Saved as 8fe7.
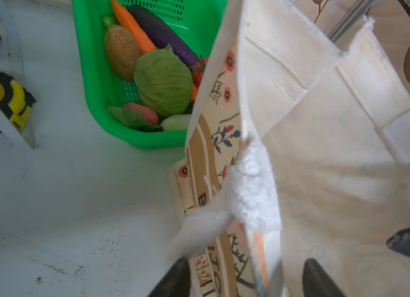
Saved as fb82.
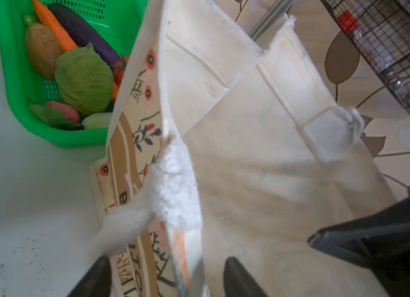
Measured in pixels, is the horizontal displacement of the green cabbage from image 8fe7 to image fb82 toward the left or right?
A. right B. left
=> B
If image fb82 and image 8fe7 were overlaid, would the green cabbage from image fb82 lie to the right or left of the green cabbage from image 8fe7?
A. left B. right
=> A
